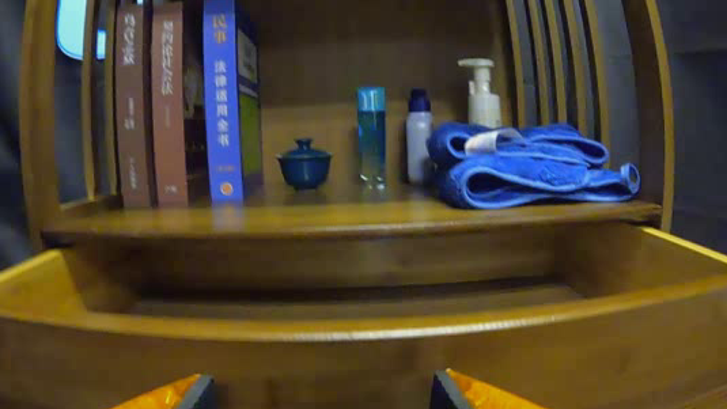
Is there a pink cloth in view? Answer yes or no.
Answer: No
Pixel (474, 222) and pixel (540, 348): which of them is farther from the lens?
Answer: Pixel (474, 222)
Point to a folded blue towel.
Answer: (533, 165)
